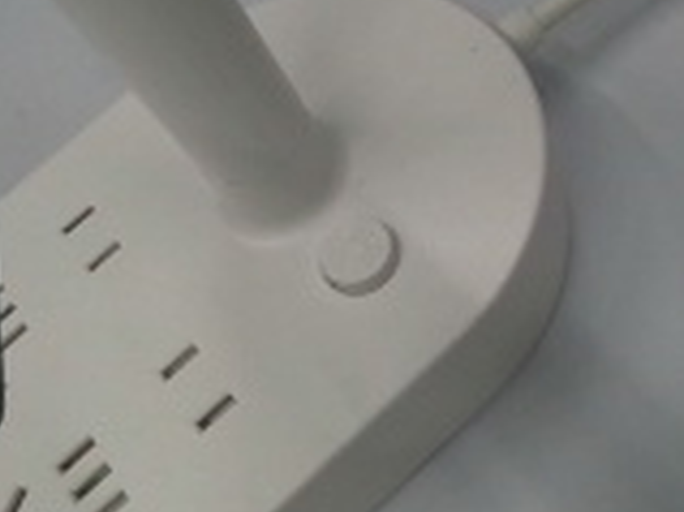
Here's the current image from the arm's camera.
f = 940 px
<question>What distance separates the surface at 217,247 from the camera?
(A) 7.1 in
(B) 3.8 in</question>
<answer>A</answer>
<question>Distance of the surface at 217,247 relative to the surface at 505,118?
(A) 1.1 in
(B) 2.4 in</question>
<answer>B</answer>
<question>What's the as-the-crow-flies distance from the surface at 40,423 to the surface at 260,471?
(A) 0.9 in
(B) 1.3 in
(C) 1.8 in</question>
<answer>C</answer>
